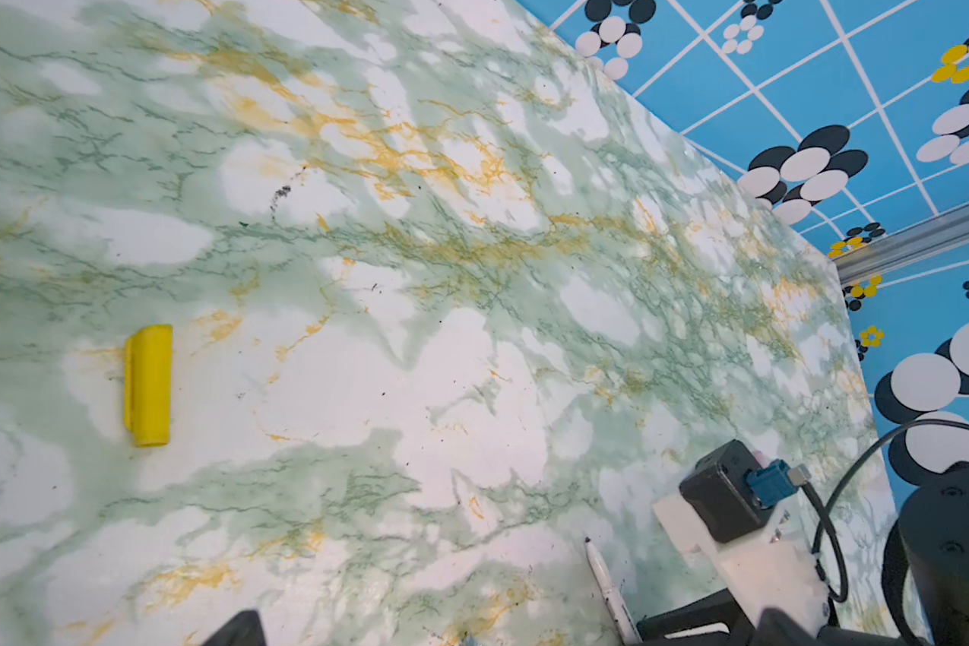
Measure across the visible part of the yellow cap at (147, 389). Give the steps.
Actual size ≈ 4.1 cm
Edges: (147, 447), (149, 327)
Size in the image = √((149 - 147)² + (447 - 327)²) = 120 px
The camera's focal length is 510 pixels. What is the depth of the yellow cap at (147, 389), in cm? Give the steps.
Depth = focal length × actual size / size in the image = 510 × 4.1 / 120 = 17.4 cm
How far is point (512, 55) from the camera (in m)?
0.401
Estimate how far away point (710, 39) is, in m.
0.500
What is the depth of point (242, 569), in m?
0.195
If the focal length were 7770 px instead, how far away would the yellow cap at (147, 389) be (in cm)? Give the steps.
Depth = focal length × actual size / size in the image = 7770 × 4.1 / 120 = 265.5 cm
